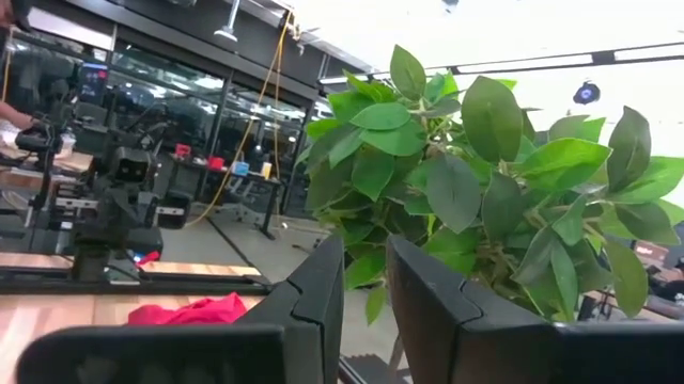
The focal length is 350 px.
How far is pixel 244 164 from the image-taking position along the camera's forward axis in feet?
14.933

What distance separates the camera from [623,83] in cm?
283.5

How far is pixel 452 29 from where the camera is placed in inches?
138.08

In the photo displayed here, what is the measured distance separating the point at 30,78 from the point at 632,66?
5.382 m

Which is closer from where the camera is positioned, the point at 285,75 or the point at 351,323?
the point at 351,323

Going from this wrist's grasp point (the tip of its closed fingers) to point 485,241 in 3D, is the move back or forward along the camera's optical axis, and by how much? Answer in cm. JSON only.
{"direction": "forward", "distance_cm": 6.2}

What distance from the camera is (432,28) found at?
363.3 cm

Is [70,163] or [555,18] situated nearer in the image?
[70,163]

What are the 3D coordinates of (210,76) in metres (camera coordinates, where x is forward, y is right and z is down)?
(4.169, -1.564, -1.366)

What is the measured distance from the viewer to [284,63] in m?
4.553

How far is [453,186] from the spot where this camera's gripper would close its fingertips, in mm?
80

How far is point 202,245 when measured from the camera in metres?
3.418

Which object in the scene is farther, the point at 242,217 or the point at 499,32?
the point at 242,217

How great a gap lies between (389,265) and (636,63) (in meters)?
3.665

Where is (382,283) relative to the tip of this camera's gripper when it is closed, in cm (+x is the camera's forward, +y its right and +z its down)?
(18.2, 2.4, 6.0)

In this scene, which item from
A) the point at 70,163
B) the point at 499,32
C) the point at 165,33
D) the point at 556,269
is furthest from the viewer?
the point at 165,33

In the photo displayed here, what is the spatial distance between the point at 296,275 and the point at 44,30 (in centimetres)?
469.7

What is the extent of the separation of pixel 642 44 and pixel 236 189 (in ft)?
14.140

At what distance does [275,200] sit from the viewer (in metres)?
4.857

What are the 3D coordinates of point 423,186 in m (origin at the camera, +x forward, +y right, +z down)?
(0.175, 0.042, -0.002)

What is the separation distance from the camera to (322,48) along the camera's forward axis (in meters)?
4.719

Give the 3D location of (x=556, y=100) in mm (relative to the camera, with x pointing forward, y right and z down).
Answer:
(3190, 1995, -823)

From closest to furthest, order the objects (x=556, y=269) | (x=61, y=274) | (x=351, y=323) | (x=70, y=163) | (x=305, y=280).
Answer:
1. (x=305, y=280)
2. (x=556, y=269)
3. (x=61, y=274)
4. (x=70, y=163)
5. (x=351, y=323)

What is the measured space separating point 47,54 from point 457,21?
405.7 centimetres

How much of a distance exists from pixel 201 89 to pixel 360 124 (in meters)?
4.471

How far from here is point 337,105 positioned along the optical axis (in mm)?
222

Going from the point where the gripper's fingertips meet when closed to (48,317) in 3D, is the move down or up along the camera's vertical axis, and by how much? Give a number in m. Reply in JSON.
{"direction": "down", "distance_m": 0.179}
